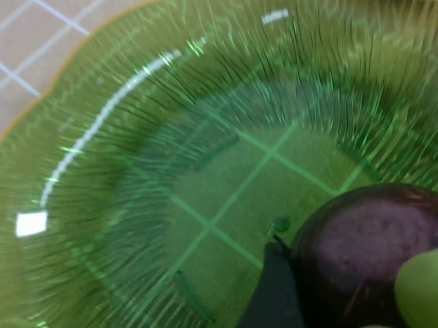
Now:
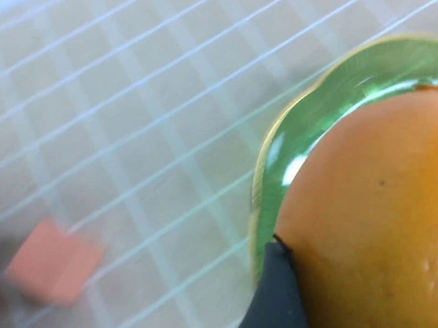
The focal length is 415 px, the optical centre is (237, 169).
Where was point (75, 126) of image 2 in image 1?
out of view
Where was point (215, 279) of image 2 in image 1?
out of view
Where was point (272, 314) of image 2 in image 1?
on the gripper
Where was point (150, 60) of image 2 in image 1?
out of view
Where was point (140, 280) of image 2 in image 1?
out of view
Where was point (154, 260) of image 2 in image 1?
out of view
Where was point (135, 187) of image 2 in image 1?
out of view
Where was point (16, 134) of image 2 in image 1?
out of view
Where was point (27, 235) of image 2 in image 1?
out of view
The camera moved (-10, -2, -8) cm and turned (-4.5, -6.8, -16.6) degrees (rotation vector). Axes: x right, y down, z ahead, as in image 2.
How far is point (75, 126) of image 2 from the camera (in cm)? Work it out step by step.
Match in image 1: out of view, so can't triangulate
Estimated depth ≈ 33.8 cm
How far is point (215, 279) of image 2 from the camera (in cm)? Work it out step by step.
Match in image 1: out of view, so can't triangulate
Estimated depth ≈ 27.9 cm
